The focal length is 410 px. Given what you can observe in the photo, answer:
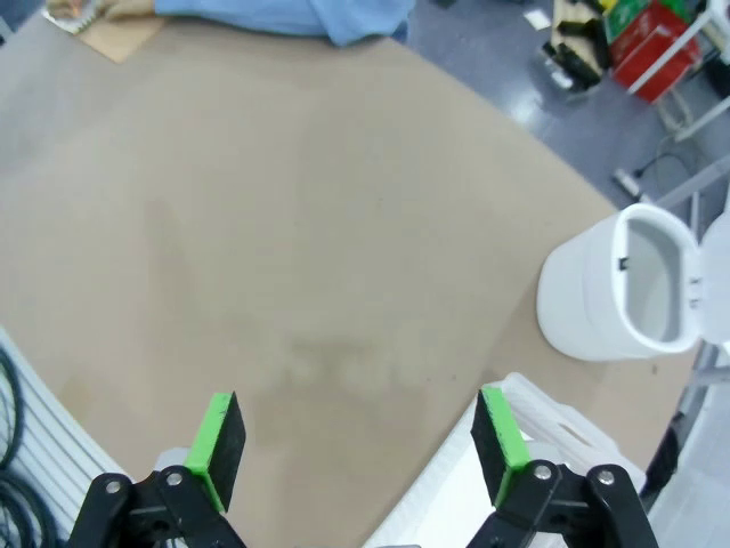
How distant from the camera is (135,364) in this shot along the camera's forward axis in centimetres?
37.4

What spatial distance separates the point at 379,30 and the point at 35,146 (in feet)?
1.585

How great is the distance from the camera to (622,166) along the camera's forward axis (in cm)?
158.1

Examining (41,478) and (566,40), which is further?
(566,40)

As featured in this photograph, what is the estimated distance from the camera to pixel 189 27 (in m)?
0.459

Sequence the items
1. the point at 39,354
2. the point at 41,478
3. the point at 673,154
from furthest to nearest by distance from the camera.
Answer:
the point at 673,154 → the point at 41,478 → the point at 39,354

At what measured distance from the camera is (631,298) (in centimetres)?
41.7

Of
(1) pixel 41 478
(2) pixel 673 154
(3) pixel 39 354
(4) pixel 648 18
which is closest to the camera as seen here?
(3) pixel 39 354

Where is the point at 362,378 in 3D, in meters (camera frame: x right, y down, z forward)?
(-0.004, 0.093, 0.398)

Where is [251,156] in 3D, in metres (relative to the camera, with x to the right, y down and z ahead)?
(-0.126, -0.139, 0.430)

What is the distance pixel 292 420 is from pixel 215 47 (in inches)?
18.29

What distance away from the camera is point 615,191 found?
154.5 cm

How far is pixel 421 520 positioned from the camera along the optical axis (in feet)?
1.215

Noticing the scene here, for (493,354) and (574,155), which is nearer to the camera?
(493,354)

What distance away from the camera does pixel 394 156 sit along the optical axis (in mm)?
448

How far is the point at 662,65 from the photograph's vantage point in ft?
4.728

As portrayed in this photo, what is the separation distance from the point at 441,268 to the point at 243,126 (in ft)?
0.900

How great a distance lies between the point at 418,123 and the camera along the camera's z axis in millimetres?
460

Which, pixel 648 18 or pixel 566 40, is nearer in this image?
pixel 648 18

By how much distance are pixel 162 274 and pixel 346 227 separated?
0.654 feet

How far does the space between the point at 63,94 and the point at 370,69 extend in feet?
1.411

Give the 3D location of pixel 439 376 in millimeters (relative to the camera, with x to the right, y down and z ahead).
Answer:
(74, 93, 406)

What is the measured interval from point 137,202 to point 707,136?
9.085 feet
